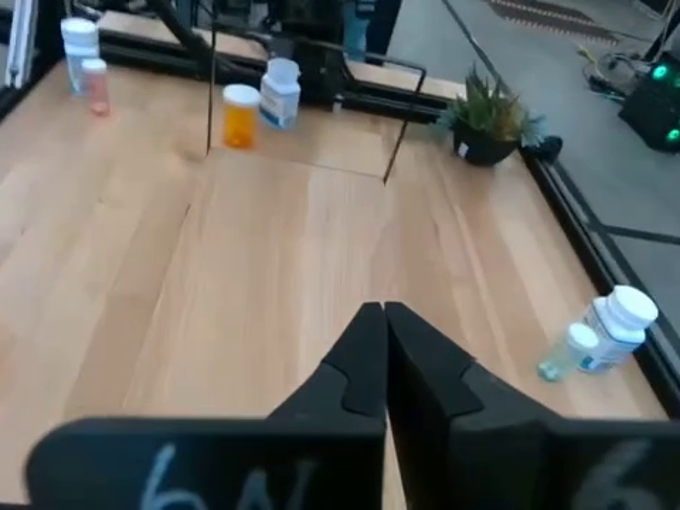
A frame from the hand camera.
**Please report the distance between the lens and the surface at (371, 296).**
roughly 0.404 m

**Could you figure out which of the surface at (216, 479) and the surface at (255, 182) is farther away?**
the surface at (255, 182)

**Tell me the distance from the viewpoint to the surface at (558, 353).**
roughly 0.425 m

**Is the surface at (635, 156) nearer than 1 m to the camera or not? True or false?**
false

